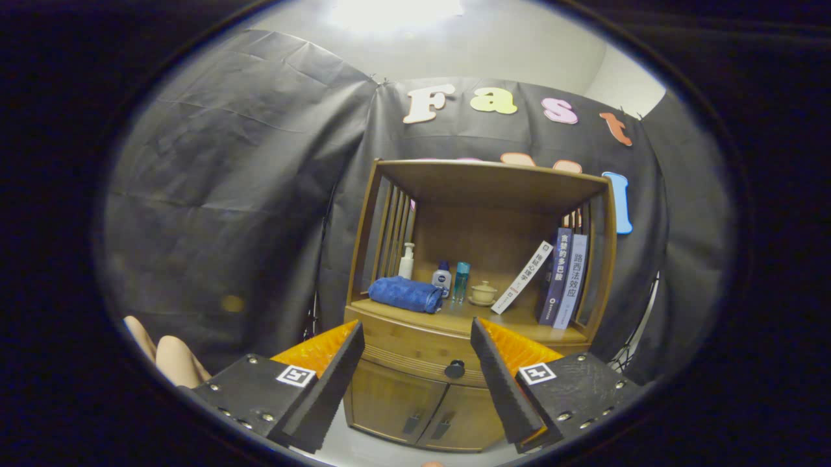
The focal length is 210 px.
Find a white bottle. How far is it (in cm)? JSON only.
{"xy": [405, 268], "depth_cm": 66.8}
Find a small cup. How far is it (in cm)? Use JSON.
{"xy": [483, 290], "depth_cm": 57.9}
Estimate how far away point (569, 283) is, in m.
0.376
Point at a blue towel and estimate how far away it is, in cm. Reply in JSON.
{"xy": [413, 296], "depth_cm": 46.2}
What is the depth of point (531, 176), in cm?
39.7
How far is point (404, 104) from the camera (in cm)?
98.9
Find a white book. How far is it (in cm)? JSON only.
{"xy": [537, 260], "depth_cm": 48.2}
